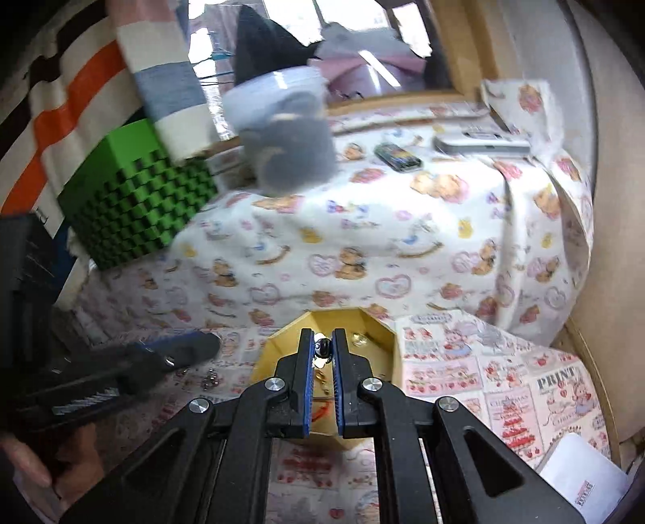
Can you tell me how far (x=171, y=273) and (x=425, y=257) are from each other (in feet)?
0.902

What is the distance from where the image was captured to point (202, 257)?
235 millimetres

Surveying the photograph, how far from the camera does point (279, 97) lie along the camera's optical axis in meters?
0.151

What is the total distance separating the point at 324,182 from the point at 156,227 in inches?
6.43

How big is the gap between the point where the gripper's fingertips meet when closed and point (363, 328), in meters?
0.115

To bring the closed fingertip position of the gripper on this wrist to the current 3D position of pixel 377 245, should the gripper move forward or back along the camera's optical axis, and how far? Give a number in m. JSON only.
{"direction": "forward", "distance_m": 0.071}

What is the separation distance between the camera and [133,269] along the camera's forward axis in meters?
0.262

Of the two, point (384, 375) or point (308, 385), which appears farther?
point (384, 375)

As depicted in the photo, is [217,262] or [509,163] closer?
[509,163]

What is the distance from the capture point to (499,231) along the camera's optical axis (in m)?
0.177

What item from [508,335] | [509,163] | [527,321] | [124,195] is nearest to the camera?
[509,163]

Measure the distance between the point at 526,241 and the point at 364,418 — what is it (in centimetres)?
20.7

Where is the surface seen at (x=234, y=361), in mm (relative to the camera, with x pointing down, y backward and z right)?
(101, -255, -100)

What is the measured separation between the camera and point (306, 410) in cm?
6.9

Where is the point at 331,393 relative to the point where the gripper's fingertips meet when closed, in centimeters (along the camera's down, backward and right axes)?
(6.7, -6.3, 0.6)

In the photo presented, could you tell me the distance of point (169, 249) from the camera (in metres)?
0.233

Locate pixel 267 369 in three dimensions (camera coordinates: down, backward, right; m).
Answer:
(0.088, -0.209, -0.050)

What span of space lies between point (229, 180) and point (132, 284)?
20.8cm

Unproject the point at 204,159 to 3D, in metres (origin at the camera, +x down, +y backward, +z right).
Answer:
(-0.147, -0.274, -0.155)

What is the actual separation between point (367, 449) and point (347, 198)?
7.52 inches

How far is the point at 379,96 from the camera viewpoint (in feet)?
0.845

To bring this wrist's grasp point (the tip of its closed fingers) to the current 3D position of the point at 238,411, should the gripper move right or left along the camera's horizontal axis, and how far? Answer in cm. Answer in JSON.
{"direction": "left", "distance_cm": 2.7}

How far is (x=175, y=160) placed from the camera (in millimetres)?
203

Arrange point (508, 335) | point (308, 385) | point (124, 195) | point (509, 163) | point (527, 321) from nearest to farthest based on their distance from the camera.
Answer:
point (308, 385) → point (509, 163) → point (124, 195) → point (508, 335) → point (527, 321)

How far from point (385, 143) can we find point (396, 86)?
0.147m

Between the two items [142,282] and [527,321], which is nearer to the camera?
[527,321]

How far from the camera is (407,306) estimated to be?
0.245m
